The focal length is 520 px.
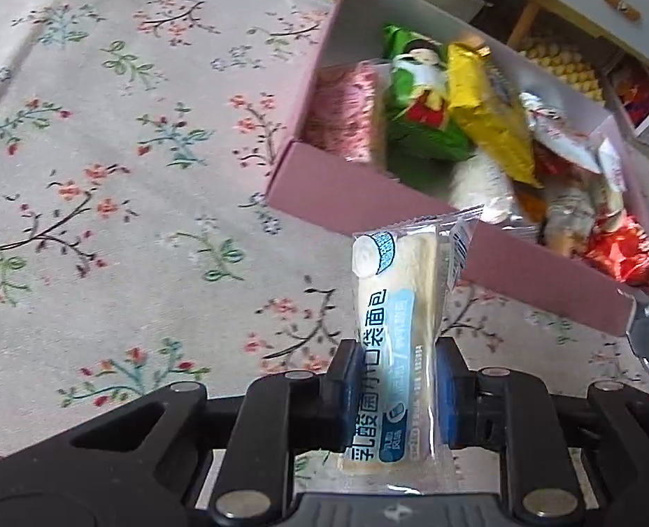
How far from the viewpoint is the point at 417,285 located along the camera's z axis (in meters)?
0.147

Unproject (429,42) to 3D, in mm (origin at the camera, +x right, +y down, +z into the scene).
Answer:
(63, -138, 301)

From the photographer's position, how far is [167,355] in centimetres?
19.2

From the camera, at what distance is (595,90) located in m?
1.186

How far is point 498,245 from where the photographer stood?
0.796ft

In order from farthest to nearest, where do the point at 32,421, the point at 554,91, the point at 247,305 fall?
the point at 554,91 → the point at 247,305 → the point at 32,421

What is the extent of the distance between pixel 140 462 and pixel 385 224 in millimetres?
187

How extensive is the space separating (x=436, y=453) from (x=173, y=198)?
0.159m

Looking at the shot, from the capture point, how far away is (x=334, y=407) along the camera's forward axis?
10.4 centimetres

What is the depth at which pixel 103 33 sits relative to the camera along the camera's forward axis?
26.0 cm

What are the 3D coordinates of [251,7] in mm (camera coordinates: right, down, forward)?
(-54, -172, 321)

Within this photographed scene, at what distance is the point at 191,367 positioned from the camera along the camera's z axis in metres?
0.194

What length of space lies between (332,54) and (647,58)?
113.0 centimetres

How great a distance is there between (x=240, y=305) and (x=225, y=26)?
18.9 cm

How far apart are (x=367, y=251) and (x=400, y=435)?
0.055 meters

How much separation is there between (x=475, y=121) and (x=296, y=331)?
5.16 inches

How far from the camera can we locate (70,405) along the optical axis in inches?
6.63

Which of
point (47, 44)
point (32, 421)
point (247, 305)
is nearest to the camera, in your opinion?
point (32, 421)

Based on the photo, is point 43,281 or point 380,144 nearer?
point 43,281

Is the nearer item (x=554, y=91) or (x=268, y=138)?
(x=268, y=138)

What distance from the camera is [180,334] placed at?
0.651 feet

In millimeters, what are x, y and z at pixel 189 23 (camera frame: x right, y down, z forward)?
(-88, -146, 291)
